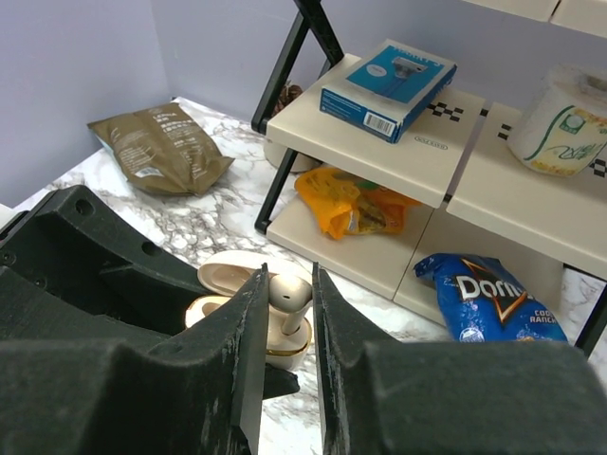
**Question:** Estimate depth: point (x=576, y=311).
a: 853 mm b: 587 mm
**Answer:** b

**Question:** Estimate depth: point (x=435, y=54).
a: 1073 mm b: 582 mm c: 316 mm
**Answer:** b

**Question:** Estimate depth: point (x=221, y=34).
a: 1230 mm b: 738 mm
**Answer:** b

**Question:** Estimate depth: point (x=495, y=176).
a: 434 mm b: 222 mm
**Answer:** a

**Question:** Estimate depth: point (x=264, y=284).
a: 191 mm b: 94 mm c: 134 mm
**Answer:** c

**Question:** Estimate depth: point (x=15, y=212).
a: 151 mm b: 305 mm
**Answer:** a

**Question:** What is the Euclidean distance between point (x=542, y=330) and point (x=495, y=176)?
a: 211 mm b: 94 mm c: 63 mm d: 141 mm
**Answer:** a

